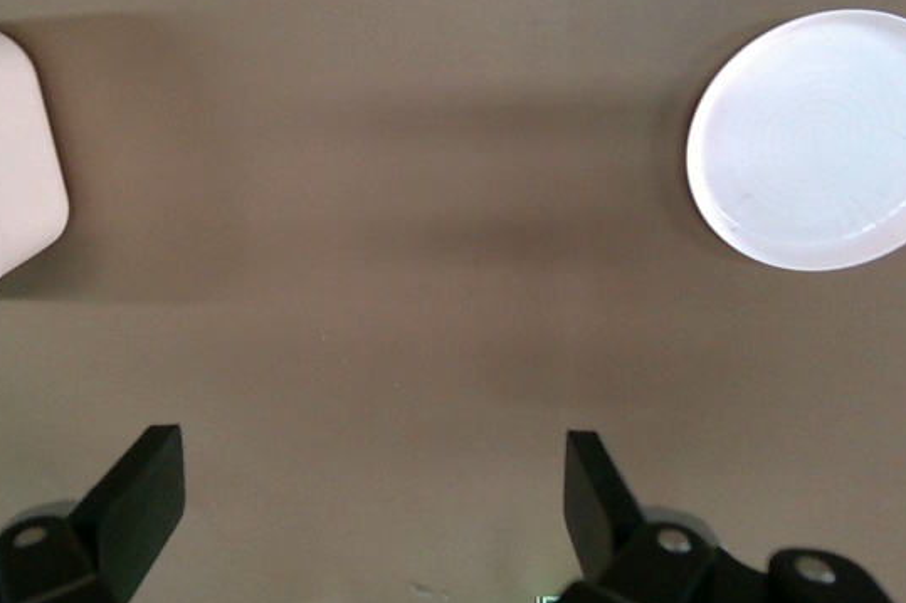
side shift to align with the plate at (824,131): 0.301 metres to the right
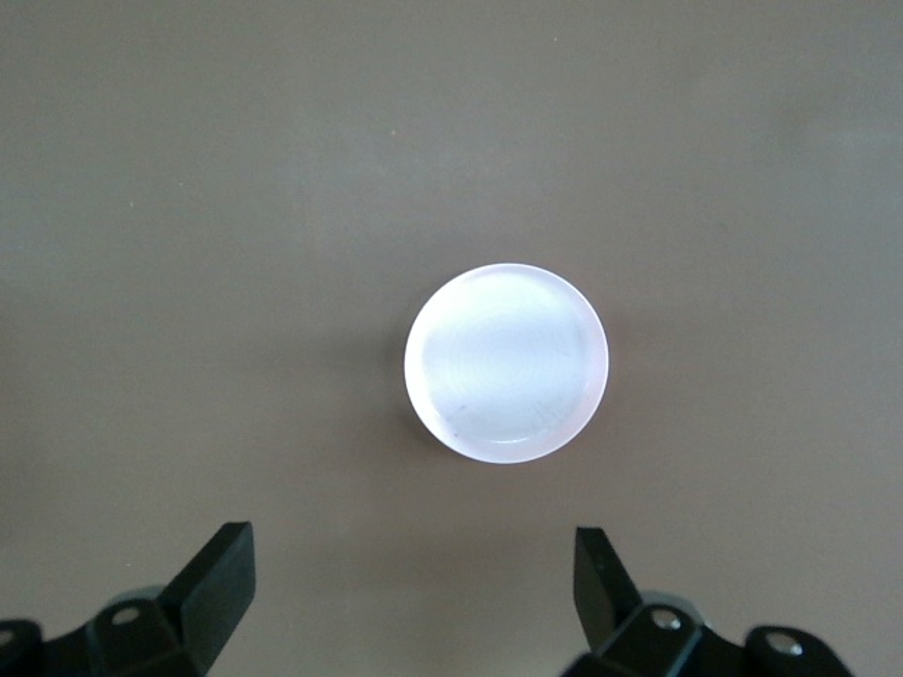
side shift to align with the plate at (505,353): 0.061 metres to the right
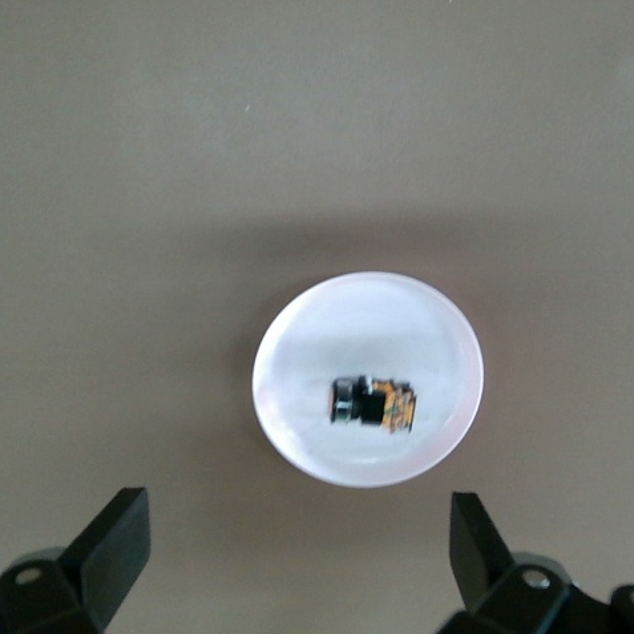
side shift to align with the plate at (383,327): 0.050 metres to the right
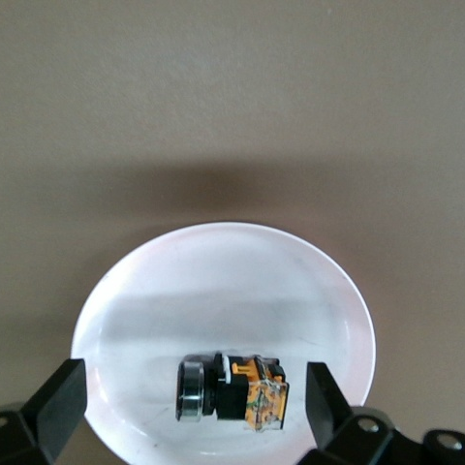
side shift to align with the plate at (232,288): 0.016 metres to the right
